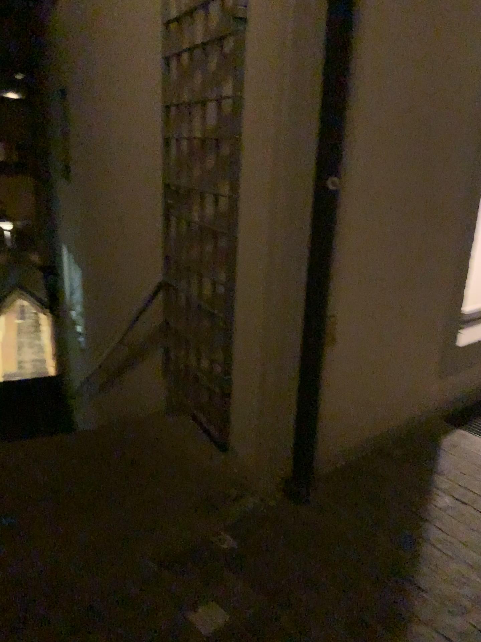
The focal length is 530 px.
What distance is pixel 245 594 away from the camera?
1.69 meters

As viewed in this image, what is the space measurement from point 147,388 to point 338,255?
271 centimetres

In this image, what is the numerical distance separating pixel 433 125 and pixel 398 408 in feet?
4.21

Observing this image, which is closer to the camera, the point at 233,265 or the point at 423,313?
the point at 233,265

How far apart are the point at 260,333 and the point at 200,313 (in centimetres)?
75

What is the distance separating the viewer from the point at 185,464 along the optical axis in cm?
238

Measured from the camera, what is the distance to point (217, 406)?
103 inches

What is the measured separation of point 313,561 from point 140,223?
284 centimetres

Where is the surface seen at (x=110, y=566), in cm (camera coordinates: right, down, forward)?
(-43, 84, 177)

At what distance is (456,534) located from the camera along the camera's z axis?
2010mm

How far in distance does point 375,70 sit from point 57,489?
6.53 feet

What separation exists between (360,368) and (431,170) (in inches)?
34.7

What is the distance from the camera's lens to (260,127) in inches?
77.3

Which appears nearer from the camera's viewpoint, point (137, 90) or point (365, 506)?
point (365, 506)

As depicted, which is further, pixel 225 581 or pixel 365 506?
pixel 365 506

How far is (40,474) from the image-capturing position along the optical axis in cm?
223

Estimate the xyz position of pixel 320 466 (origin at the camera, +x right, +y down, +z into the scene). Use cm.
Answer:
(35, 66, 230)

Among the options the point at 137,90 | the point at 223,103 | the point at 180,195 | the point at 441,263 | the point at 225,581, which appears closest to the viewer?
the point at 225,581

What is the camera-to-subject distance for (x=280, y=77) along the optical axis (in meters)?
1.74

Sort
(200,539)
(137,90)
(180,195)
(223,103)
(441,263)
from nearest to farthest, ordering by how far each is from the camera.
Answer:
(200,539) < (223,103) < (441,263) < (180,195) < (137,90)

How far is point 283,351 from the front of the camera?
78.0 inches

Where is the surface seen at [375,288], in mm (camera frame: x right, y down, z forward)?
(560, -105, 2189)

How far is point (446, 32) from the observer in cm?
206
